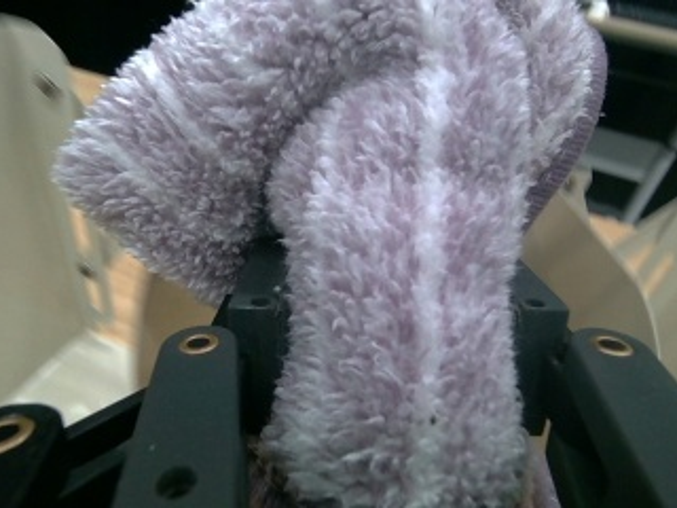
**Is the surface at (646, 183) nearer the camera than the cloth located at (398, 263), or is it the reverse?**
the cloth located at (398, 263)

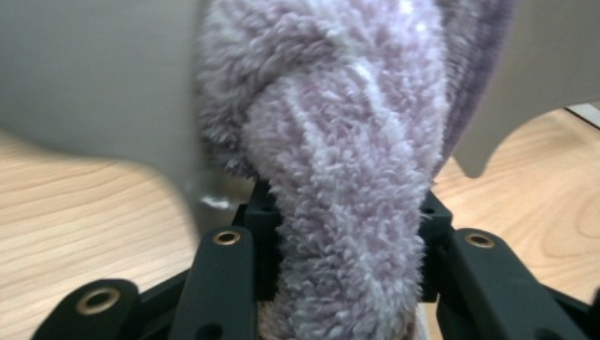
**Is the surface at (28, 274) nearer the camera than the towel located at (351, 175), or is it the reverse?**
the towel located at (351, 175)

